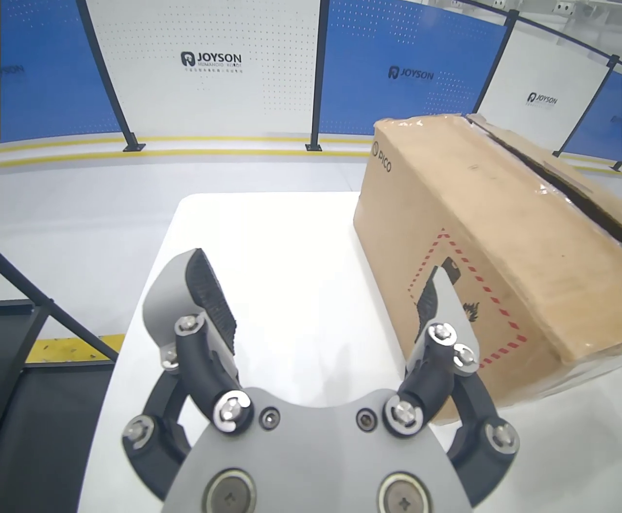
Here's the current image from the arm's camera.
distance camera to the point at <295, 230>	0.391 m
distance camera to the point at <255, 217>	0.406 m
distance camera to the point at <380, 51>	1.664 m
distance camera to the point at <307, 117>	1.958 m
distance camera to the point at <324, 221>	0.414 m
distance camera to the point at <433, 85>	1.873 m
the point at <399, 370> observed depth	0.244 m
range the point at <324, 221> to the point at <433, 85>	2.225 m
